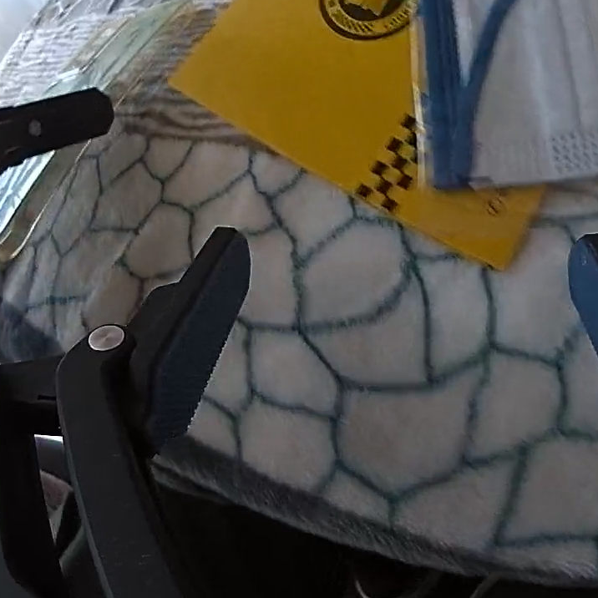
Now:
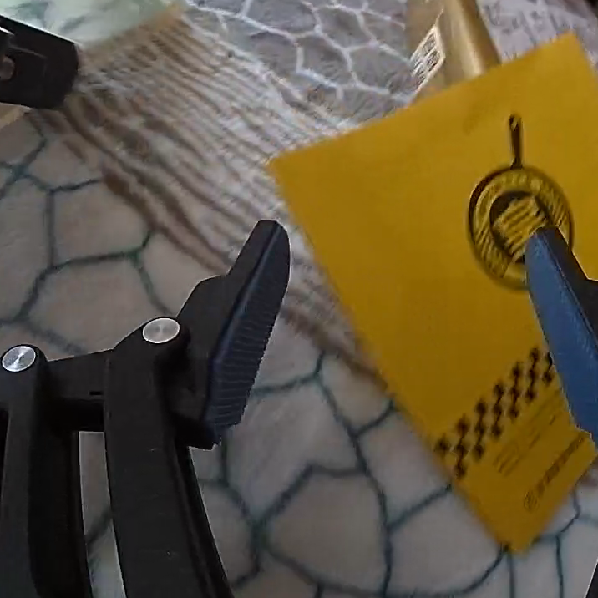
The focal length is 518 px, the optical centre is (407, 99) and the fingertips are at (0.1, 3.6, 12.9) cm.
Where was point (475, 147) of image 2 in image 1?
out of view
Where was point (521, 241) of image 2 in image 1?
out of view
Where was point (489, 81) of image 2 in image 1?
out of view
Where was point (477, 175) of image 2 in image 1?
out of view
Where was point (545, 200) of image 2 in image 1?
out of view
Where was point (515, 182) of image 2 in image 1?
out of view
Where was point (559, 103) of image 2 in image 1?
out of view
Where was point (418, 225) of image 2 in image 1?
[289, 45]
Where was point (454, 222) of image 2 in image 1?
[314, 24]
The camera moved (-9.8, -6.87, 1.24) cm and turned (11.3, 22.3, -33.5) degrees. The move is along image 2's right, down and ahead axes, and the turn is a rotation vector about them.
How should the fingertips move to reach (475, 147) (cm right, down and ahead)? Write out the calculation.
Match in image 1: out of view, so can't triangulate
Depth by eye ≈ 14.8 cm
Right of the camera = (x − centre x) × depth ÷ focal length = (475 − 407) × 14.8 ÷ 518 = 1.9 cm
Down from the camera = (y − centre y) × depth ÷ focal length = (147 − 99) × 14.8 ÷ 518 = 1.4 cm
Offset = (right, down, depth) − fingertips = (1.9, 1.4, 14.8) − (0.1, 3.6, 12.9) = (1.8, -2.2, 1.9) cm
Between the fingers? no
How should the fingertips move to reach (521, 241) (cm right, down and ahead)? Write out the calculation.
Match in image 1: out of view, so can't triangulate
Depth by eye ≈ 14.0 cm
Right of the camera ≈ 3.2 cm
Down from the camera ≈ 4.0 cm
Offset = (right, down, depth) − fingertips = (3.2, 4.0, 14.0) − (0.1, 3.6, 12.9) = (3.1, 0.4, 1.1) cm
Between the fingers? maybe
